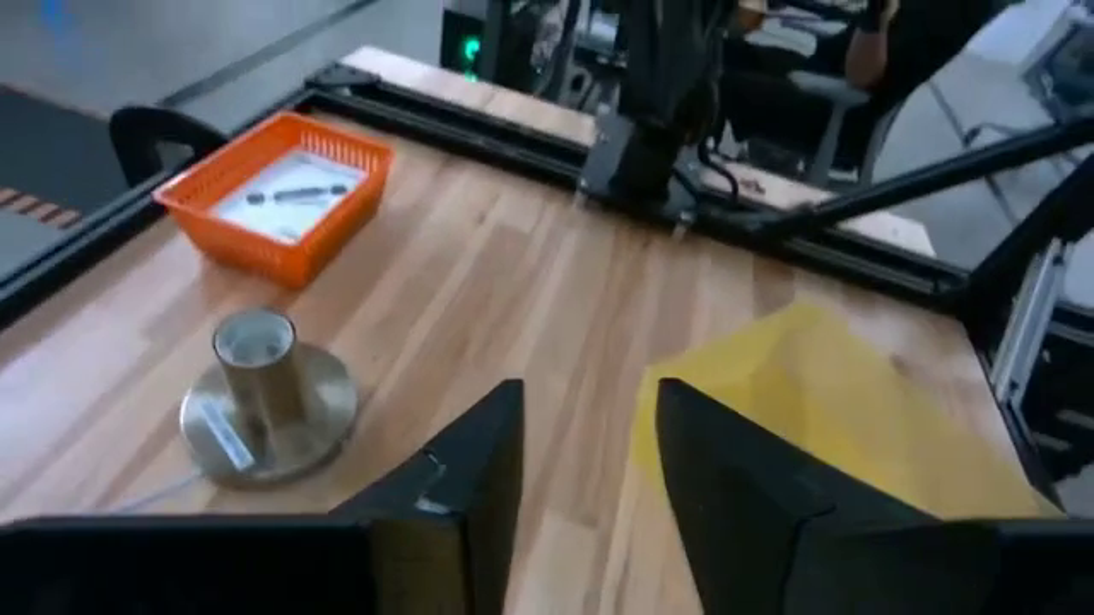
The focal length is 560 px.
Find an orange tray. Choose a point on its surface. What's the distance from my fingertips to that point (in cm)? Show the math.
Where the fingertips would meet: at (602, 409), depth: about 11.0 cm
Orange tray: at (192, 195), depth: about 41.0 cm
Ahead = object depth - fingertip depth = 41.0 - 11.0 = 30.0 cm
Right of the fingertips: about -27.8 cm
Down from the fingertips: about -10.7 cm
Distance = sqrt(ahead^2 + right^2 + down^2) = sqrt(30.0^2 + (-27.8)^2 + (-10.7)^2) = 42.3 cm
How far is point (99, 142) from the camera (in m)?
1.864
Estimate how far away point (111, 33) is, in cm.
238.6
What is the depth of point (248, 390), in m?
0.298
